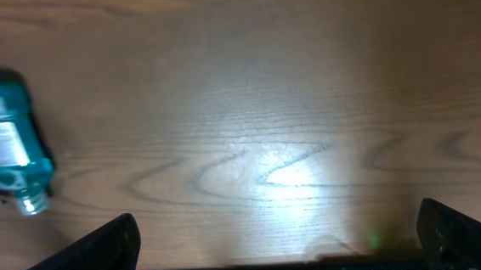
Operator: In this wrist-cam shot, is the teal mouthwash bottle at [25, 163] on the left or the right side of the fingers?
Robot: Left
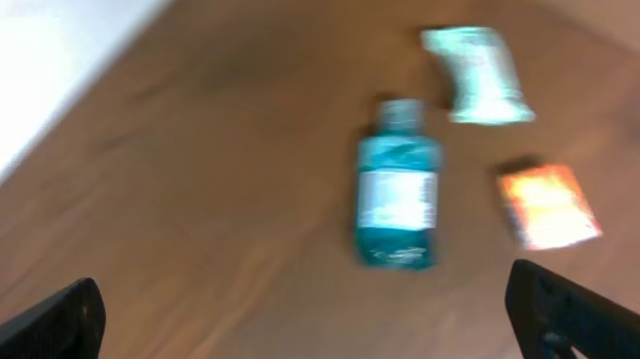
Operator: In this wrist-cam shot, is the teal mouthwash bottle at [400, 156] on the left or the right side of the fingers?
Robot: Right
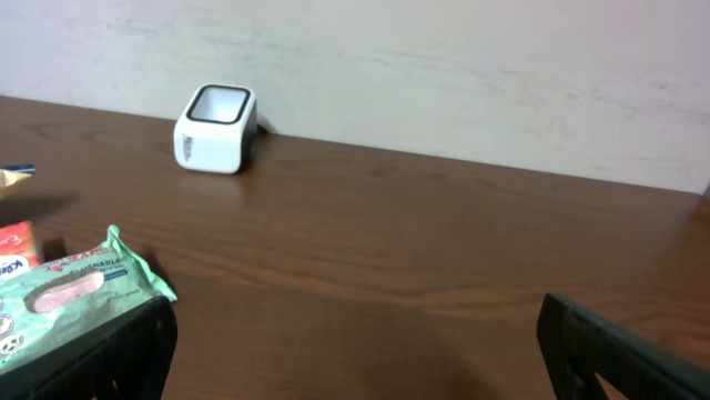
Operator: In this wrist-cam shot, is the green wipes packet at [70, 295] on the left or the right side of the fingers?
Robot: Left
